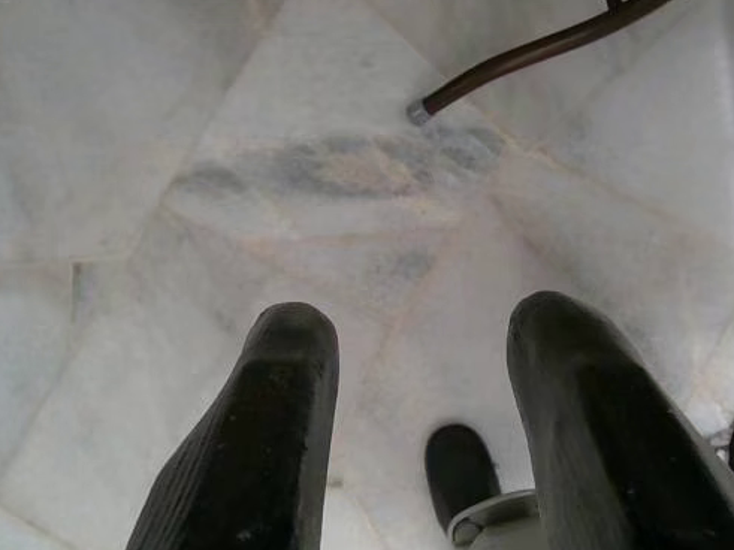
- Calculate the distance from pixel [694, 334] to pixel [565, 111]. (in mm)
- 280 millimeters
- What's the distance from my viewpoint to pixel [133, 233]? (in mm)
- 736 millimeters
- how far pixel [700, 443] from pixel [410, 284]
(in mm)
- 622 millimeters
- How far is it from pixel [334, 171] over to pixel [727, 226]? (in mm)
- 434 millimeters
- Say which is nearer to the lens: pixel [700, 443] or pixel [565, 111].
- pixel [700, 443]
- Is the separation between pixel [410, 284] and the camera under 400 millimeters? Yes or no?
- no
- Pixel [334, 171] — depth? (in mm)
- 723 millimeters
